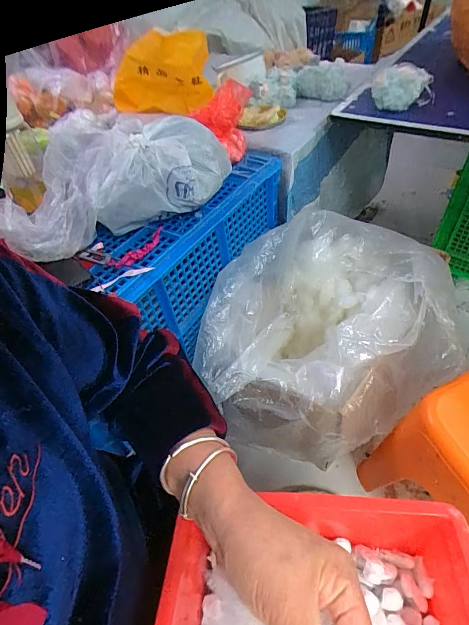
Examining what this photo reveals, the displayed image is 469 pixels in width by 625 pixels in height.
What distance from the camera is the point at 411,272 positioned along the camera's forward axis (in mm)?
698

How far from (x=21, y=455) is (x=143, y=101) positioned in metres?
0.809

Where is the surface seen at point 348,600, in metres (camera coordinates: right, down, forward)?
(0.069, 0.175, 0.218)

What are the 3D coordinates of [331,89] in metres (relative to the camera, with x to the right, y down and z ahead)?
(0.225, -0.517, 0.829)

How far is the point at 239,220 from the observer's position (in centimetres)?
68.7

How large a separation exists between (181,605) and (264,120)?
2.786 ft

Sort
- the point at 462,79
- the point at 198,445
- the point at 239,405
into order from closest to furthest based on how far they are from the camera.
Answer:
the point at 198,445
the point at 239,405
the point at 462,79

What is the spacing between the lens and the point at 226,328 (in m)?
0.641

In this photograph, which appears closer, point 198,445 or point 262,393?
point 198,445

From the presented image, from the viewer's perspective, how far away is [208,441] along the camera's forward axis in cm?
30.9

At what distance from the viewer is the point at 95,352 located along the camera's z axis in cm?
33.4

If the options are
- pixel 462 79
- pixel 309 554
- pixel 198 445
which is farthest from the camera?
pixel 462 79

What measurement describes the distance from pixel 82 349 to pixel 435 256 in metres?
0.689

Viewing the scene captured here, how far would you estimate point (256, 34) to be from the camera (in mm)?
1205

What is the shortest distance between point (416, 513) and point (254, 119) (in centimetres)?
80.4

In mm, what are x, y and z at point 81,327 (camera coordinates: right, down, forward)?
(-136, 14, 320)

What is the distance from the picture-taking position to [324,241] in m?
0.731

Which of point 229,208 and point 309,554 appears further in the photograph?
point 229,208

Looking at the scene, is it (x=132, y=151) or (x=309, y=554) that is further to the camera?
(x=132, y=151)

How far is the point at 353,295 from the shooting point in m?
0.749

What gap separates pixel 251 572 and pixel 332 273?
62.3 centimetres

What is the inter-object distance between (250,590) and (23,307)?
0.787 ft

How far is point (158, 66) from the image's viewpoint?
723 millimetres
